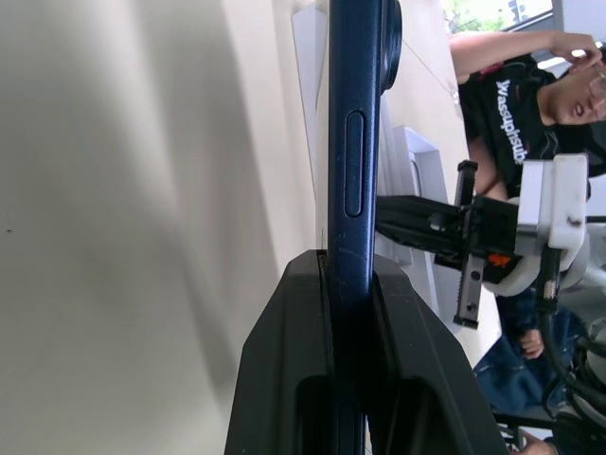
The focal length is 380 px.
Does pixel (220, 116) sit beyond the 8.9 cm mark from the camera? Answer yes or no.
Yes

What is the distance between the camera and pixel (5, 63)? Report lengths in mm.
~106 mm

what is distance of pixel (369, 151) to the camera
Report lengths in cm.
~7.2 cm

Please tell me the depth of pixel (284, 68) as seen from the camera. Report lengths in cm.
~22.1 cm

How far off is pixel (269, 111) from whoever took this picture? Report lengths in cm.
~20.3 cm

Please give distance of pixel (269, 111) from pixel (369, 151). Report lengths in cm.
~14.4 cm

